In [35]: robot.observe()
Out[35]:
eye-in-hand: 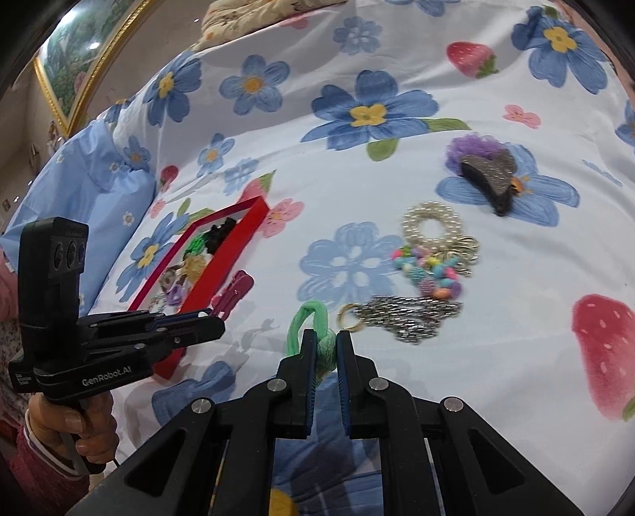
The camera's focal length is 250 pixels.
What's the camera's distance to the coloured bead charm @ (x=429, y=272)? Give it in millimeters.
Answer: approximately 180 millimeters
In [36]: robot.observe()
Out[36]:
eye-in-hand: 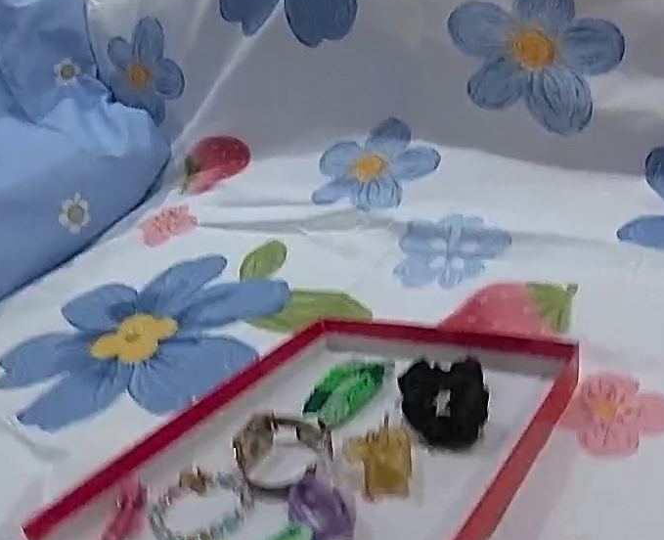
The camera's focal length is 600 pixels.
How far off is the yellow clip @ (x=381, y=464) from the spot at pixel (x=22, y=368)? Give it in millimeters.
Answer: approximately 391 millimeters
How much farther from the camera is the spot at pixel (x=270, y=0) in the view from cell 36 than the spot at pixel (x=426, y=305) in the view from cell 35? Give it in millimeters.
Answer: 532 millimeters
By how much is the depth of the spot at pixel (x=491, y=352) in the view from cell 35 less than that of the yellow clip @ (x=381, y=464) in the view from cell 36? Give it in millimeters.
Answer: 186 millimeters
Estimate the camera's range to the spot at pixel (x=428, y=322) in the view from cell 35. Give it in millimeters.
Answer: approximately 159 millimeters
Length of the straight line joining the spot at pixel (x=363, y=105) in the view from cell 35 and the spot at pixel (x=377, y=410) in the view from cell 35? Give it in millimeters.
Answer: approximately 547 millimeters
